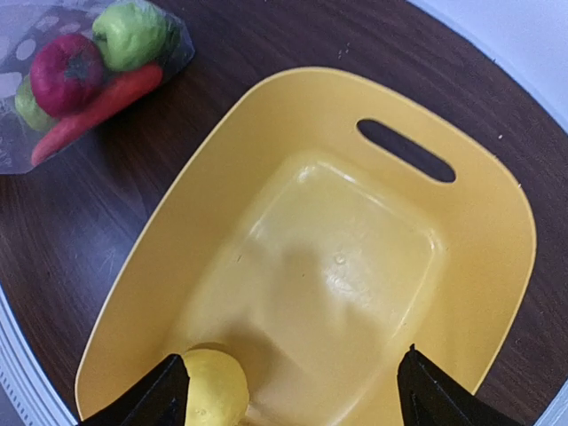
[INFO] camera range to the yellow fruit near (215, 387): 7.5 inches
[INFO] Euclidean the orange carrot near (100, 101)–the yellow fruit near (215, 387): 10.6 inches
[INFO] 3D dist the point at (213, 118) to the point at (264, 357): 9.6 inches
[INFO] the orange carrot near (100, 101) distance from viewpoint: 9.3 inches
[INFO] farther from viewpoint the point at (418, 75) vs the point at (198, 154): The point at (418, 75)
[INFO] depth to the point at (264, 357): 9.8 inches
